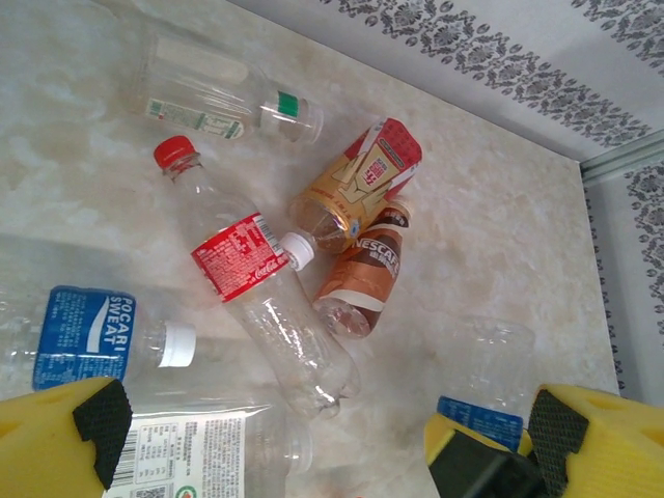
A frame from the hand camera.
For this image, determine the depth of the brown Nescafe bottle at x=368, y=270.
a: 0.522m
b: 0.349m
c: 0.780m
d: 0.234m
b
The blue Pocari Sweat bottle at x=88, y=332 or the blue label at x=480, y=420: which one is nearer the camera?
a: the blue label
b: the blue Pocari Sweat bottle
b
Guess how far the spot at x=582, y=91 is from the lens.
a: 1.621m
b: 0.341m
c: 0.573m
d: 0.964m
c
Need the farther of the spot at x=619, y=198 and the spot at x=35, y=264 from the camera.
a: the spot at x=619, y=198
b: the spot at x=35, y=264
a
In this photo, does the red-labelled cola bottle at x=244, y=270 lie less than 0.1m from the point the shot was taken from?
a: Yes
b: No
b
